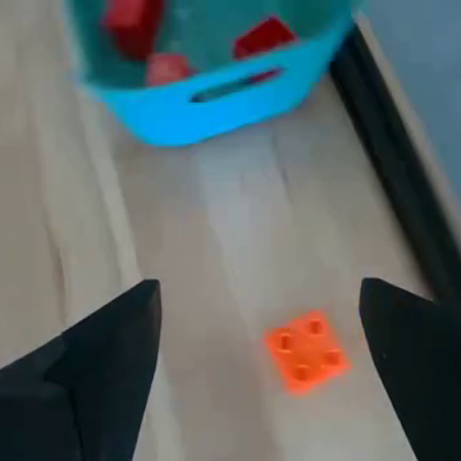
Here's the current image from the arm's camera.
For someone opposite the camera, to bring the orange block at (302, 343) closer to the red block at (132, 19), should I say move it to your left or right?
right
Imagine a barrier running down the left edge of the frame. Which would be nearer to it sideways, the red block at (132, 19) or the orange block at (302, 343)?
the red block
